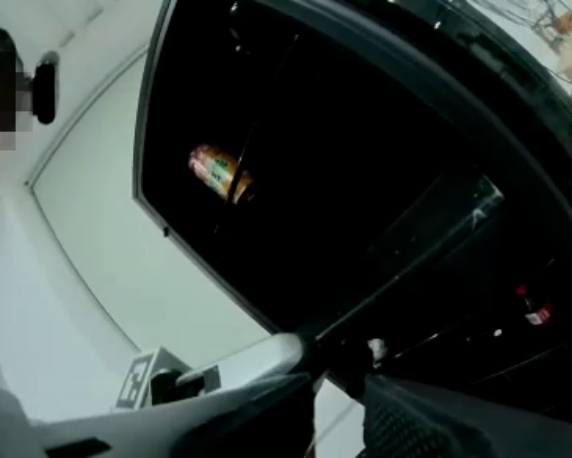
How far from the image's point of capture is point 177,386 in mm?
158

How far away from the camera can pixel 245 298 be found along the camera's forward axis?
34.5cm

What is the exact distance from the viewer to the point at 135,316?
1052 mm

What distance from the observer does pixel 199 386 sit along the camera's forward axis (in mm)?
150

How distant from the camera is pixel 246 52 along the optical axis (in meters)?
0.25

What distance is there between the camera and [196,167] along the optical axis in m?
0.38

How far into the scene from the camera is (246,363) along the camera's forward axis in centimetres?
14.7

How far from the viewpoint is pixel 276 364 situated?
0.455 feet
